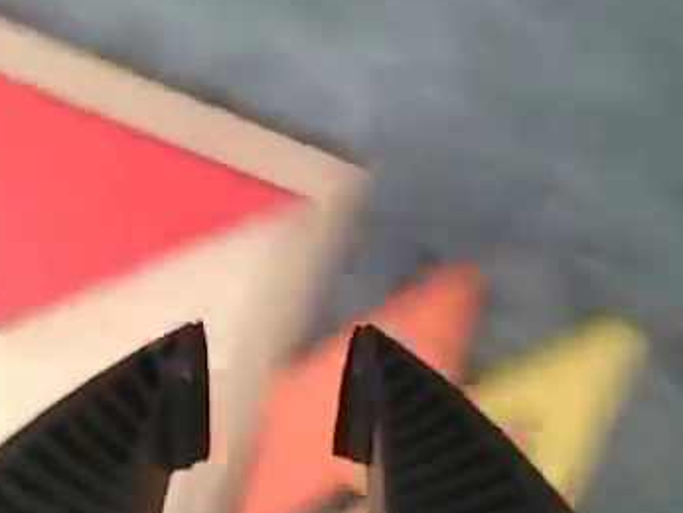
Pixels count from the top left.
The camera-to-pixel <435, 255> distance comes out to 7.8 inches.
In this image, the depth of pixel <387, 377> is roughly 4.6 inches.
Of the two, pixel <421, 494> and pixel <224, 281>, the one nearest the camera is pixel <421, 494>.
